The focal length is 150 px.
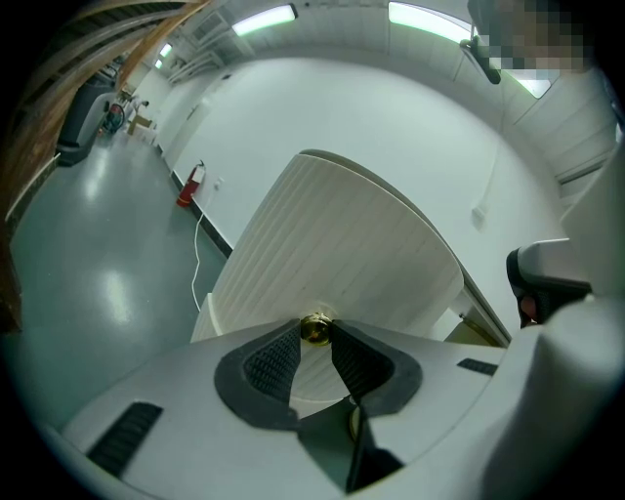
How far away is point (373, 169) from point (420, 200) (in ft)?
1.117

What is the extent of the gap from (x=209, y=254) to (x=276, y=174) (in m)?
0.757

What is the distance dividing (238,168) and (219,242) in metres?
0.648

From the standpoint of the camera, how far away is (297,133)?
0.957 m

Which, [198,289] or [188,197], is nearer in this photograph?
[198,289]

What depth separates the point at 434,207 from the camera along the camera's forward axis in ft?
2.358

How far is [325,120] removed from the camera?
900 millimetres

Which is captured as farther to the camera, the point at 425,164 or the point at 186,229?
the point at 186,229

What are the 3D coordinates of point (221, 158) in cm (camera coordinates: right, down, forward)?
(-91.0, -88.2, 115.9)

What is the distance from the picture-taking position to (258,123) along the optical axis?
41.94 inches

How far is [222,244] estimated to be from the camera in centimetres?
105.9

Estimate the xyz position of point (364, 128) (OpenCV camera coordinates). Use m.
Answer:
(0.343, -0.839, 0.825)

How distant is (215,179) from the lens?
1.157m

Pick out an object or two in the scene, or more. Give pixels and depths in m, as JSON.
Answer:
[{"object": "small brass knob", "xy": [314, 330], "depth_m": 0.090}]

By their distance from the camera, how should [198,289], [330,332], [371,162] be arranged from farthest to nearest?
[371,162]
[198,289]
[330,332]

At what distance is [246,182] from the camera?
1050mm

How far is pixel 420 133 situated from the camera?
0.721m

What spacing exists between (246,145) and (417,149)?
4.421 feet
